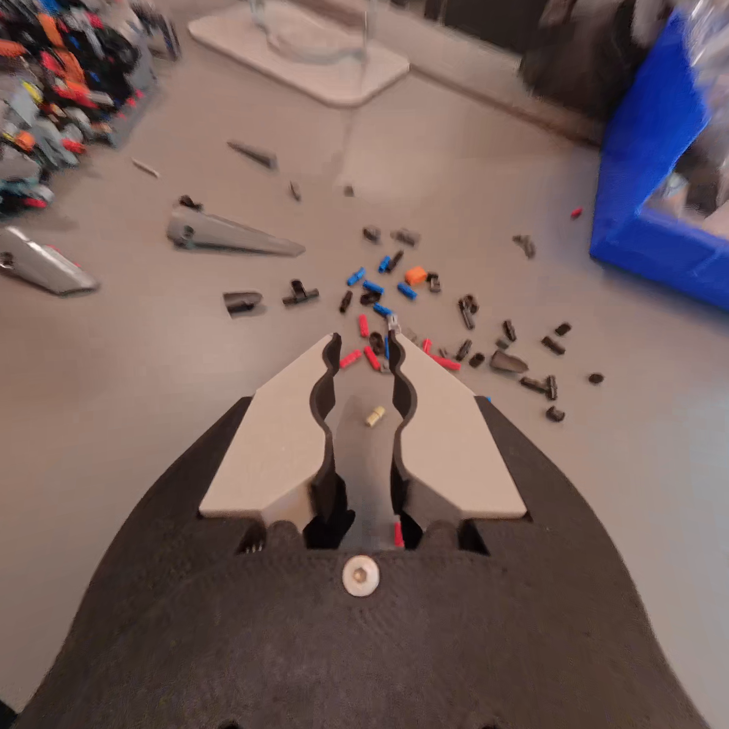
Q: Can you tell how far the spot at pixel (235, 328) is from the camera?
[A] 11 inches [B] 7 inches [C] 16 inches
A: B
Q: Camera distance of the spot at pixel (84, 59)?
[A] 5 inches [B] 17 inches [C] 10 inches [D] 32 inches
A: C
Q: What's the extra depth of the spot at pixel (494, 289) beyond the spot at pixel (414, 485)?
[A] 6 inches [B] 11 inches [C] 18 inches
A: A
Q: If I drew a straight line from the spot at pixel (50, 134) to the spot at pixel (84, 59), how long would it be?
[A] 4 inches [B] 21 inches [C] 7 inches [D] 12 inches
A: A
